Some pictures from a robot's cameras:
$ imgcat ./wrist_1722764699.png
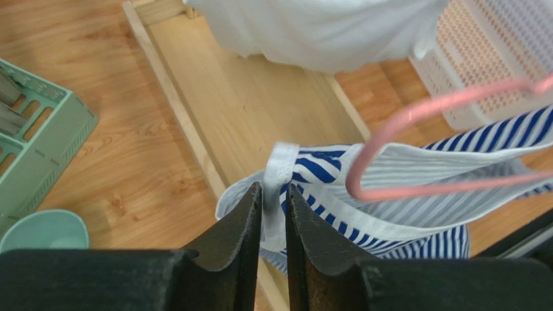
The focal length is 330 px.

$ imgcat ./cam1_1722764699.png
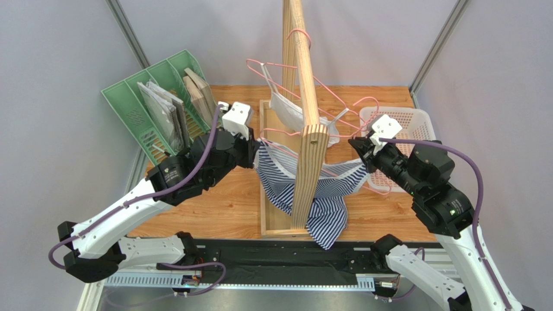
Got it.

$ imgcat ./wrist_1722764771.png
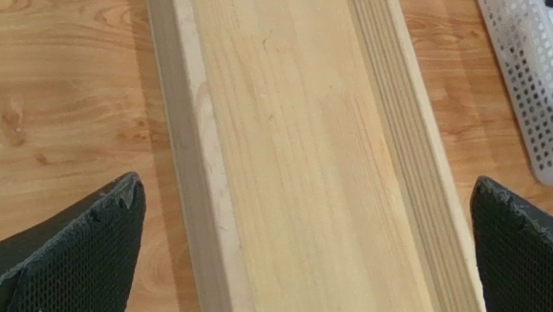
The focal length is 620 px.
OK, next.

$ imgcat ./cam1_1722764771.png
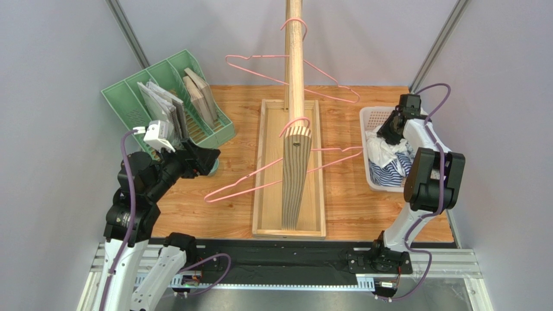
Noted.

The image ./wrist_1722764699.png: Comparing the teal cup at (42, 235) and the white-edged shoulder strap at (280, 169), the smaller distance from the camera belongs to the white-edged shoulder strap.
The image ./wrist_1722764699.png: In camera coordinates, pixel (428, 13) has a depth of 0.280 meters.
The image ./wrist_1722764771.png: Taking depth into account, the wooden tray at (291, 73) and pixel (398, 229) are 0.171 meters apart.
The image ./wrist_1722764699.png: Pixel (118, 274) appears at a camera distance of 0.033 meters.
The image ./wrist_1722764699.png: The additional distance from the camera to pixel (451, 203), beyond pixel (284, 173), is 0.053 meters.
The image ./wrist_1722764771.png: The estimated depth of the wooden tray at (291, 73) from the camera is 0.566 meters.
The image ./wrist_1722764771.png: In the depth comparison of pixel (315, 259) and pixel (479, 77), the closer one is pixel (315, 259).
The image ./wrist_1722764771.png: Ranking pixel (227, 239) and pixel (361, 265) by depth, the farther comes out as pixel (361, 265).
